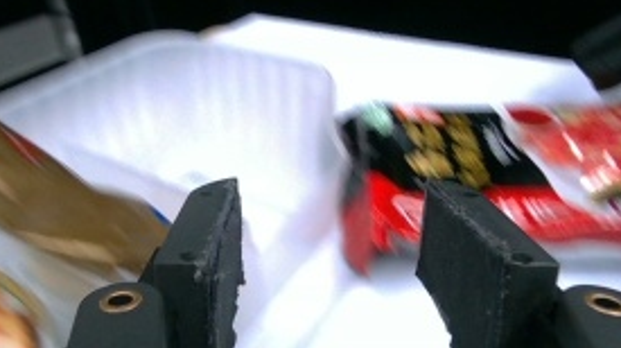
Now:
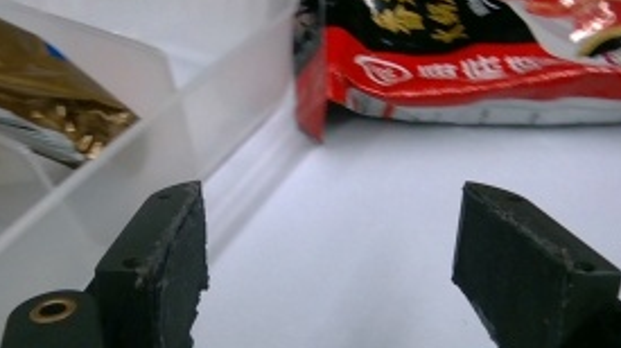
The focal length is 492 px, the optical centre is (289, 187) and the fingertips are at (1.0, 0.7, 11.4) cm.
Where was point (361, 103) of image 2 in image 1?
[401, 244]
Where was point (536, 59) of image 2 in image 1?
[552, 206]
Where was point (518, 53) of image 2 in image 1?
[535, 197]
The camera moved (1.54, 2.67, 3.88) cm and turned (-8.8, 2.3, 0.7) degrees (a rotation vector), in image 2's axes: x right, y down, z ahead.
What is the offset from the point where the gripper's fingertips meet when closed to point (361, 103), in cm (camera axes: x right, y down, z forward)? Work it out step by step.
Same point in image 1: (401, 244)
Lens distortion: small
Without the rotation = (401, 244) rotated by (8.8, -2.3, -0.7) degrees = (380, 167)
Disparity in y = 167 − 103 = 64 px
Pixels from centre = 167 − 187 = -20 px
Depth = (focal length × move down − pixels from centre × move ahead) ÷ disparity = (492 × 2.67 − (-20) × 3.88) ÷ 64 = (1313.64 − (-77.6)) ÷ 64 = 1391.24 ÷ 64 = 21.7 cm
Right of the camera = (x − centre x) × depth ÷ focal length = (361 − 289) × 21.7 ÷ 492 = 3.2 cm
Down from the camera = (y − centre y) × depth ÷ focal length = (103 − 187) × 21.7 ÷ 492 = -3.7 cm
Offset = (right, down, depth) − fingertips = (3.2, -3.7, 21.7) − (1.0, 0.7, 11.4) = (2.2, -4.4, 10.3) cm
Would the fingertips close on that exact spot? no
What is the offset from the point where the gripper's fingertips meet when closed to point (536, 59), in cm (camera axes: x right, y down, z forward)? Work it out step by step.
Same point in image 1: (552, 206)
Lens distortion: small
Without the rotation = (552, 206) rotated by (8.8, -2.3, -0.7) degrees = (528, 127)
Disparity in y = 127 − 59 = 68 px
Pixels from centre = 127 − 187 = -60 px
Depth = (focal length × move down − pixels from centre × move ahead) ÷ disparity = (492 × 2.67 − (-60) × 3.88) ÷ 68 = (1313.64 − (-232.8)) ÷ 68 = 1546.44 ÷ 68 = 22.7 cm
Right of the camera = (x − centre x) × depth ÷ focal length = (536 − 289) × 22.7 ÷ 492 = 11.4 cm
Down from the camera = (y − centre y) × depth ÷ focal length = (59 − 187) × 22.7 ÷ 492 = -5.9 cm
Offset = (right, down, depth) − fingertips = (11.4, -5.9, 22.7) − (1.0, 0.7, 11.4) = (10.4, -6.6, 11.3) cm
Would the fingertips close on that exact spot? no
